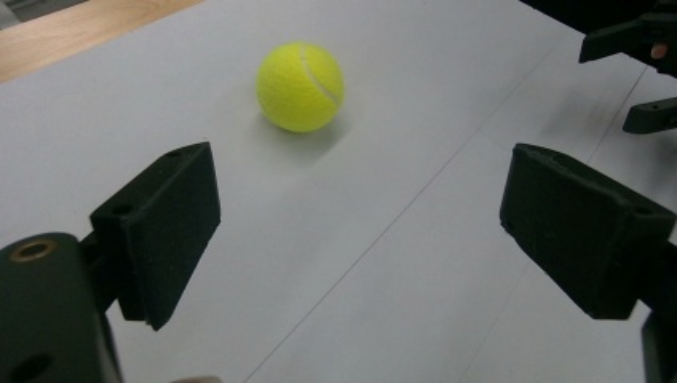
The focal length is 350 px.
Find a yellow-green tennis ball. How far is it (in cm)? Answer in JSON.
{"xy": [299, 78], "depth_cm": 23.4}
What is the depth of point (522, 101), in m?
0.35
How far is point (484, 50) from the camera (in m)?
0.39
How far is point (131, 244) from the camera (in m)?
0.07
